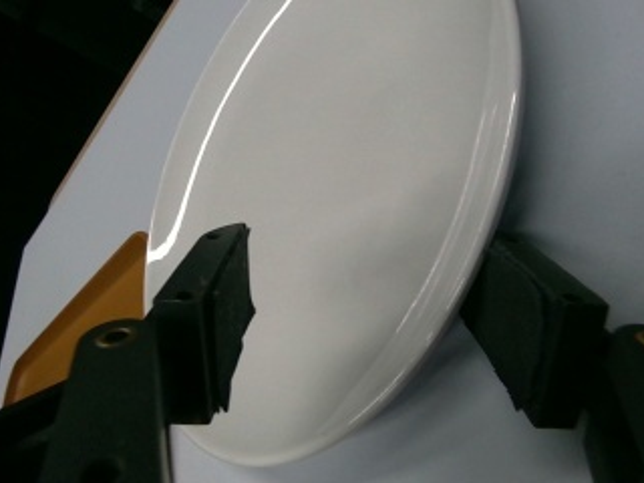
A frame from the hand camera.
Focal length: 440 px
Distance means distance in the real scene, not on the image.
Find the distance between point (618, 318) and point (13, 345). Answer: About 0.696 m.
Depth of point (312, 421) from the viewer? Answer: About 0.128 m.
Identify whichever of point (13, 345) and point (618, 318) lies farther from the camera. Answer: Point (13, 345).
